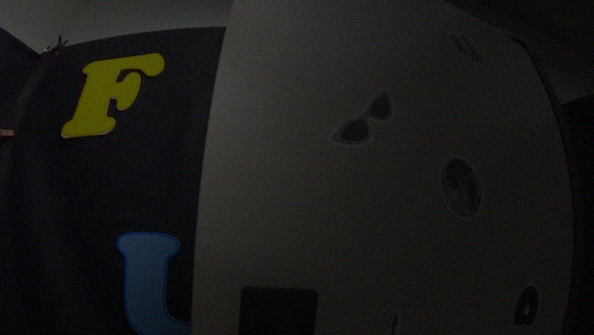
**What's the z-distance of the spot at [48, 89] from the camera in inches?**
30.1 in.

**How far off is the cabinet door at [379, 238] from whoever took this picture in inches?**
7.2 in.

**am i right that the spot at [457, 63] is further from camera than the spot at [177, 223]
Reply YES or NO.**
NO.

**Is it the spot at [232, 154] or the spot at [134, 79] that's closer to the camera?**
The spot at [232, 154].

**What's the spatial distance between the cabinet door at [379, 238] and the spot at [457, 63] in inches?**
7.6 in.

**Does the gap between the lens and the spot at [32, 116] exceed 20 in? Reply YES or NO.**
YES.

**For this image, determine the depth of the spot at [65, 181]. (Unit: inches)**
26.4 in.

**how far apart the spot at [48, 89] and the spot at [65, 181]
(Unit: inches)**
15.8 in.

